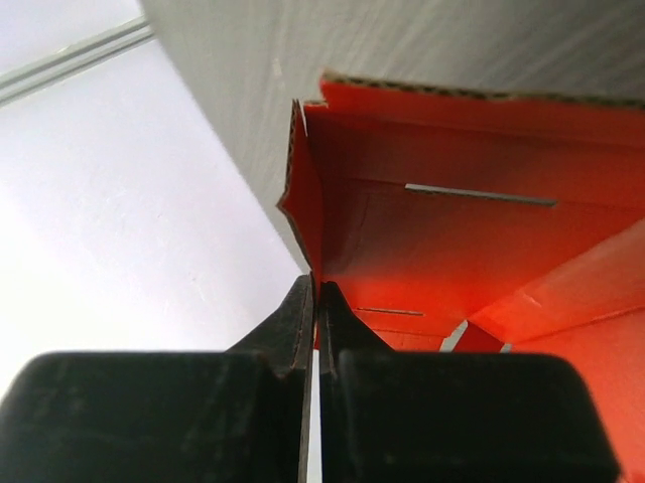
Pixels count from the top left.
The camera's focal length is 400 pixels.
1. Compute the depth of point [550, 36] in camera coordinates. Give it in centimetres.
around 9.6 cm
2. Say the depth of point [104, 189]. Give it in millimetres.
around 687 mm
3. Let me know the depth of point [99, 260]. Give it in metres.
around 0.681 m
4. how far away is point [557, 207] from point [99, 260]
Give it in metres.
around 0.737 m
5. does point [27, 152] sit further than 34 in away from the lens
no
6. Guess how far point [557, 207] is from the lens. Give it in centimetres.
around 10.0 cm
